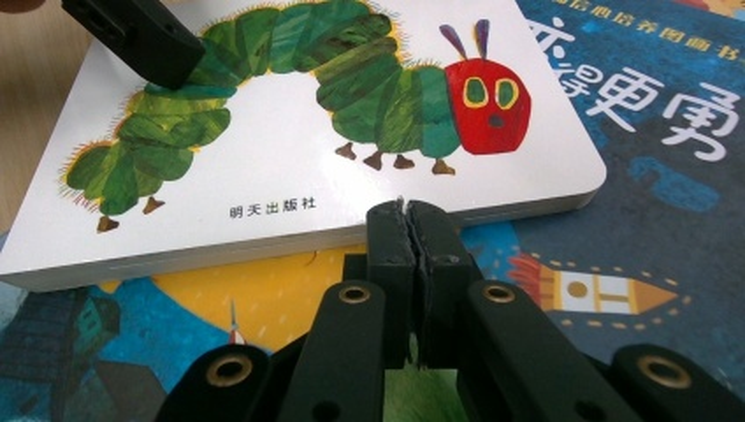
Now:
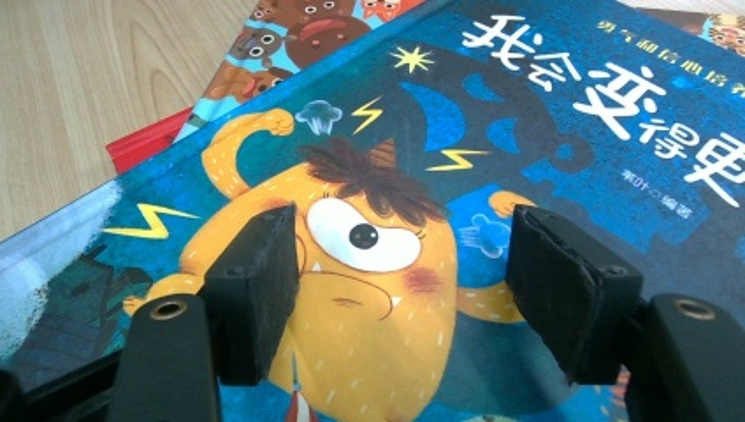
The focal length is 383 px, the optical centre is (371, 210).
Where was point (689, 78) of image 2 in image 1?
[598, 22]
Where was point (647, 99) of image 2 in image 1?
[556, 46]
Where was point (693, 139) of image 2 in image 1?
[597, 77]
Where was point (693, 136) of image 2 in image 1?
[597, 74]
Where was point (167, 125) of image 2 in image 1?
hidden
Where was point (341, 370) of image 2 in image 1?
[273, 309]
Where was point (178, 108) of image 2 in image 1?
hidden
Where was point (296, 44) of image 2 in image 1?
hidden
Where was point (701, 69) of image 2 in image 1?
[610, 12]
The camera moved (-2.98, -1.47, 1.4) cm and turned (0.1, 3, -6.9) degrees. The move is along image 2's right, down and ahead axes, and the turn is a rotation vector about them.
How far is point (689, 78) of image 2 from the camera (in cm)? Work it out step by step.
Same point in image 1: (598, 22)
Lens distortion: small
With the camera's turn undone = (598, 22) rotated by (-0.1, -3, 6.9) degrees = (592, 55)
Shift in x = 592 - 689 = -97 px
Pixels from centre = 592 - 371 = 221 px
Depth = (focal length · move right - pixels from centre · move ahead) / shift = (383 · (-2.98) - 221 · 1.4) / (-97) = (-1141.34 - 309.4) / (-97) = -1450.74 / (-97) = 15.0 cm
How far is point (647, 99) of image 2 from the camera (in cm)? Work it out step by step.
Same point in image 1: (556, 46)
Lens distortion: small
With the camera's turn undone = (556, 46) rotated by (-0.1, -3, 6.9) degrees = (549, 72)
Shift in x = 549 - 647 = -98 px
Pixels from centre = 549 - 371 = 178 px
Depth = (focal length · move right - pixels from centre · move ahead) / shift = (383 · (-2.98) - 178 · 1.4) / (-98) = (-1141.34 - 249.2) / (-98) = -1390.54 / (-98) = 14.2 cm
